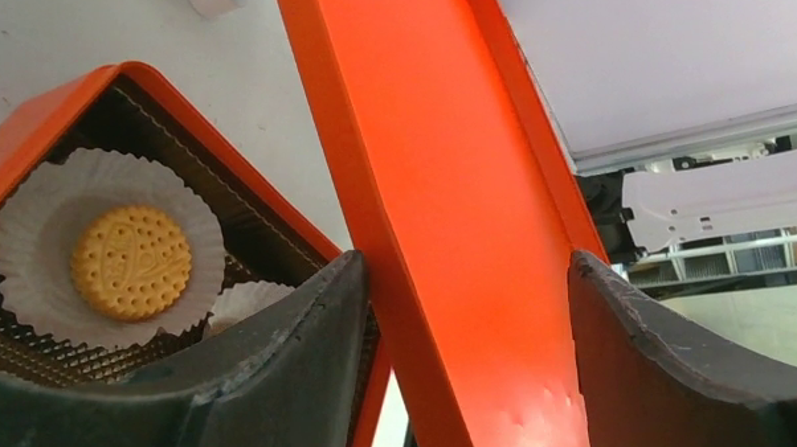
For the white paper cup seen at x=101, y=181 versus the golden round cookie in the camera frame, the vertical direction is up.
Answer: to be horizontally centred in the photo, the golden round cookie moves right.
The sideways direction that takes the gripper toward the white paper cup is left.
